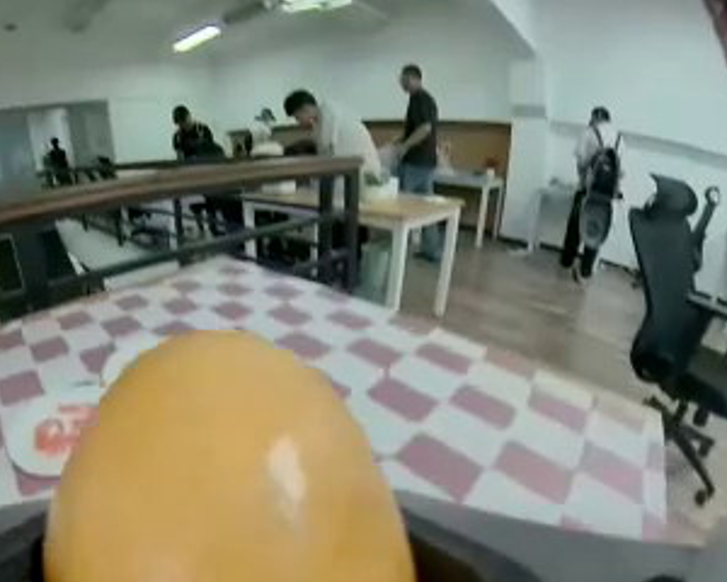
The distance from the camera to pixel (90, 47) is 431.3 centimeters.
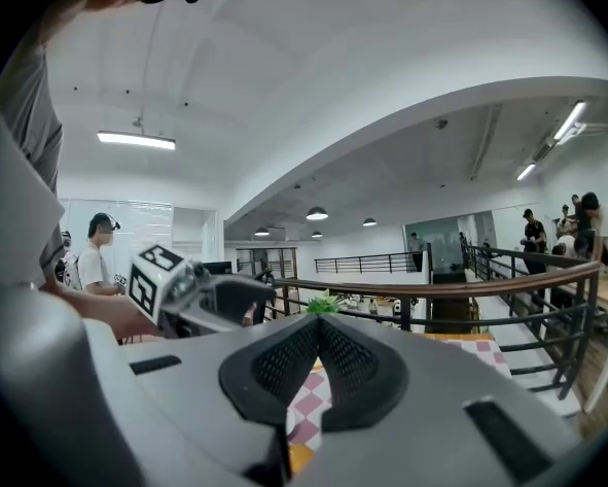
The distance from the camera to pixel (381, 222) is 609.8 centimeters.
